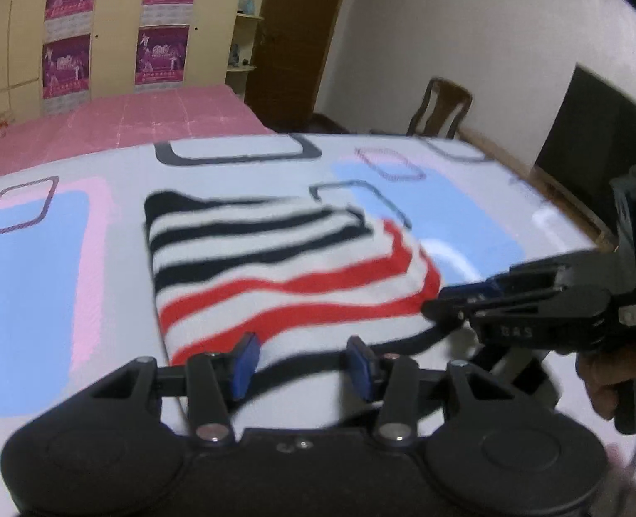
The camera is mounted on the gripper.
line length the bed located at (x=125, y=116) to the dark wooden door located at (x=295, y=50) (inches):
85
est. distance the spot at pixel (x=429, y=361) to the spot at pixel (x=137, y=179) (inches):
14
farther item, the wooden chair located at (x=439, y=108) vs the bed located at (x=125, y=116):
wooden chair
the dark wooden door located at (x=295, y=50) observed depth (inches):
101
nearest pick (the spot at pixel (x=179, y=134), the spot at pixel (x=429, y=361)):
spot at pixel (x=429, y=361)
